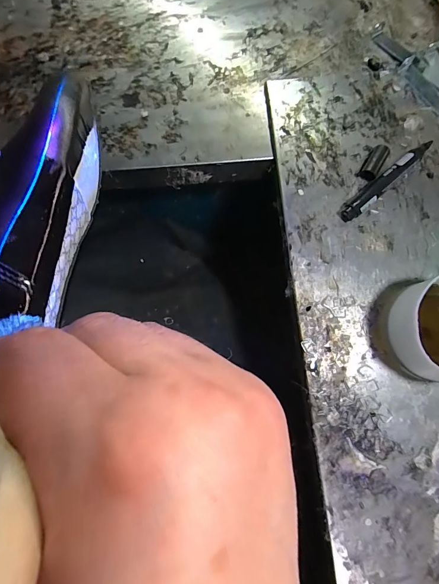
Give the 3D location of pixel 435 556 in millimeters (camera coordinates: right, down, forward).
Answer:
(184, 225, 290)

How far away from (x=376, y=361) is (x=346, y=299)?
64mm

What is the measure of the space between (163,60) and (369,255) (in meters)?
0.33

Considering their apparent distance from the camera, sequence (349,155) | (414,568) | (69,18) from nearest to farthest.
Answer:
(414,568)
(349,155)
(69,18)

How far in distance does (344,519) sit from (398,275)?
0.754ft

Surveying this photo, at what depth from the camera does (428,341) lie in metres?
0.30

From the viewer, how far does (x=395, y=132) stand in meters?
0.36

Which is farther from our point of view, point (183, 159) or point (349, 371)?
point (183, 159)

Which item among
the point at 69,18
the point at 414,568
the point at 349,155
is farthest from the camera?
the point at 69,18

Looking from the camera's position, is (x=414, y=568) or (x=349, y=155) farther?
(x=349, y=155)

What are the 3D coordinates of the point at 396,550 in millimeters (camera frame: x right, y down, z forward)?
(151, 221, 290)

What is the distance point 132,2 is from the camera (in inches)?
15.89

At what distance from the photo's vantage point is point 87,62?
0.38m

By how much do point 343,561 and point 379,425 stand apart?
0.380ft

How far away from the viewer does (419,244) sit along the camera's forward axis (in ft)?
1.11

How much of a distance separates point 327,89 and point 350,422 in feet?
1.17

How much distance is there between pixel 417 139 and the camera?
36.1 centimetres

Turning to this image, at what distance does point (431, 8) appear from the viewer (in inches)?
15.91

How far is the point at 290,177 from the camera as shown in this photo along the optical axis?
350 millimetres

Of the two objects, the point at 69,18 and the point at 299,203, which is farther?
the point at 69,18

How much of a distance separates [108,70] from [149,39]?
6.5 centimetres

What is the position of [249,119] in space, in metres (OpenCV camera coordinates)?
(0.034, -0.197, 0.369)

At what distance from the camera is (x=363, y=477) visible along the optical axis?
300mm
